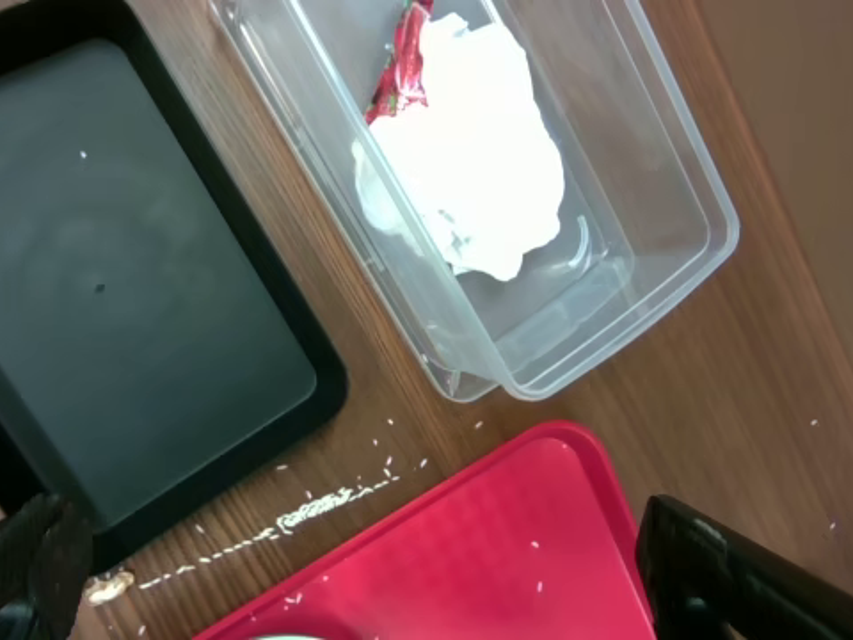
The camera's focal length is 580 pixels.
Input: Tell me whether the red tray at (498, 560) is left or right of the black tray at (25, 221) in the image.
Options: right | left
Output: right
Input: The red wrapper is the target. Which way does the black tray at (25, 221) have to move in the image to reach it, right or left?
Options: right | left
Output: right
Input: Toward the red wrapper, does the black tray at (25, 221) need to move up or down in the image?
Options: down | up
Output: up
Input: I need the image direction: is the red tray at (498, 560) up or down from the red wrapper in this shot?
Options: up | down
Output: down
